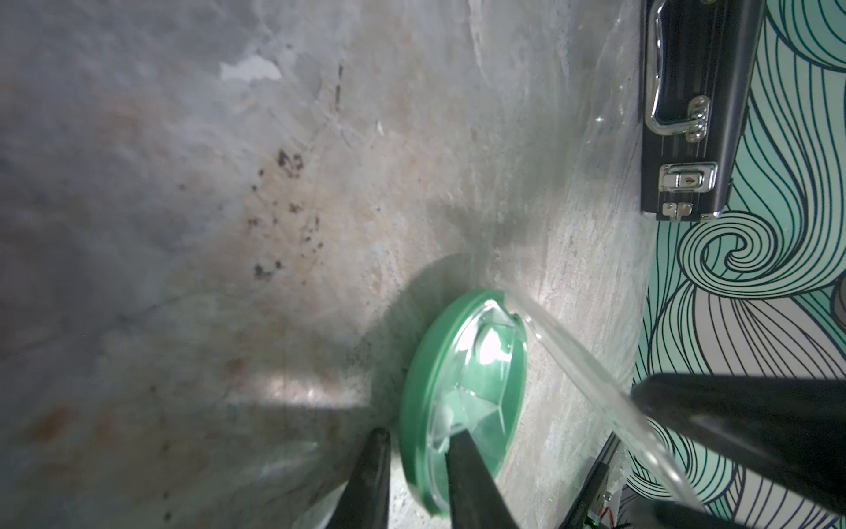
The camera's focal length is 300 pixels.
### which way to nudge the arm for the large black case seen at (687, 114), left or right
Right

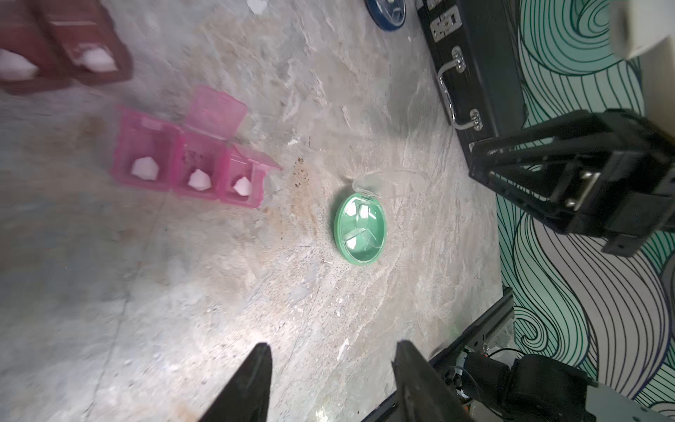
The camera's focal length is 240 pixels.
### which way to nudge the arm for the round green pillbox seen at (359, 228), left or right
Right

